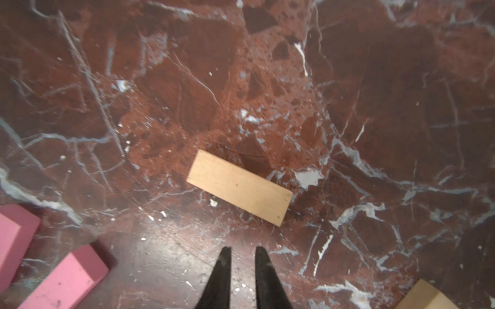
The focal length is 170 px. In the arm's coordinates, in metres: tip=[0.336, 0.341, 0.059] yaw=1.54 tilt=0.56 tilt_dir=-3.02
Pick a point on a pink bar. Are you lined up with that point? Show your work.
Pink bar: pixel (81, 269)
Going straight down, the gripper lands at: (244, 228)
Offset right in the image ≈ -0.122 m
Offset up in the image ≈ -0.026 m
Image right, in the arm's axes = (cos(yaw), sin(yaw)) = (cos(1.54), sin(1.54)) = (0.031, 1.000)
Image up, in the arm's axes = (-sin(yaw), cos(yaw)) = (-1.000, 0.031)
Move = offset right · image right + offset up · image up = -0.122 · (0.031, 1.000) + (-0.026) · (-1.000, 0.031) = (0.022, -0.123) m
Goal = tip + move = (0.336, 0.341) + (0.022, -0.123) = (0.358, 0.218) m
Length of the move = √(0.022² + (-0.123)²) = 0.125 m
Lined up (within 0.02 m)? 0.125 ≥ 0.02, so no
